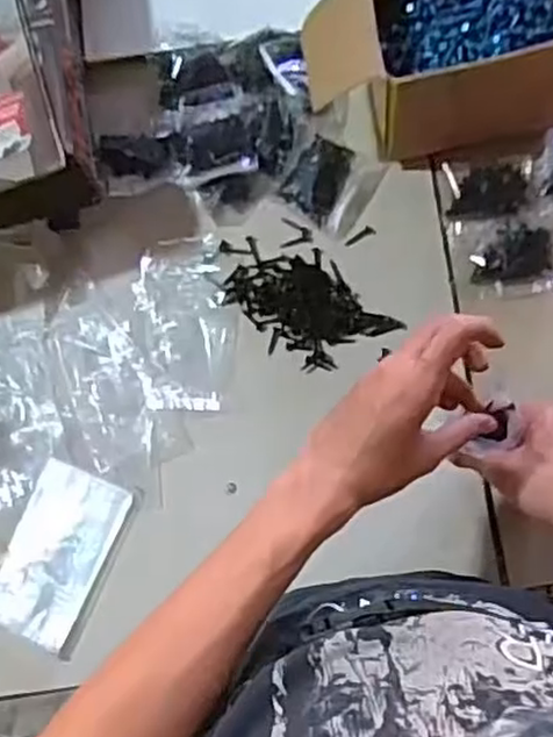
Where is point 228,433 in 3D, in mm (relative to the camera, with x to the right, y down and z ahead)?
(-40, 58, 661)

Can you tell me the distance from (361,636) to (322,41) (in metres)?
0.458

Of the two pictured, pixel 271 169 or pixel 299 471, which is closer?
pixel 299 471

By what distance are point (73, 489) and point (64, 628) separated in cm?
11.8

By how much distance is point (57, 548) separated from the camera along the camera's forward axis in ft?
2.129

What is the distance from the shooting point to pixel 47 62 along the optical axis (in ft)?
2.063

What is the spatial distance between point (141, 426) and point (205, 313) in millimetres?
108

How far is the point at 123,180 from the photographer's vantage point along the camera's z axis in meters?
0.705

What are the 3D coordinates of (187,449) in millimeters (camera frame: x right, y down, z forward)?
(-75, 72, 660)

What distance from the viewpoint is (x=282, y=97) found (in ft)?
2.260

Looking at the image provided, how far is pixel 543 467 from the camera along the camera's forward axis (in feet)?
1.704

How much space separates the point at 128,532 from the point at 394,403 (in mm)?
303

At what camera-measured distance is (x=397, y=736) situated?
294mm

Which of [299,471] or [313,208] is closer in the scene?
[299,471]

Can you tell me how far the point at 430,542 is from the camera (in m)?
0.622

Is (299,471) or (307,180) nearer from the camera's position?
(299,471)

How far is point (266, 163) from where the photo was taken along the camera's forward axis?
27.02 inches

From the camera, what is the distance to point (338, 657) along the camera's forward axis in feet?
1.188

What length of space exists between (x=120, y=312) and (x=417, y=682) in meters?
0.450

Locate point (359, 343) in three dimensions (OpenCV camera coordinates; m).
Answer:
(0.069, -0.015, 0.667)

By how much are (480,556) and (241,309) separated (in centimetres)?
28.3
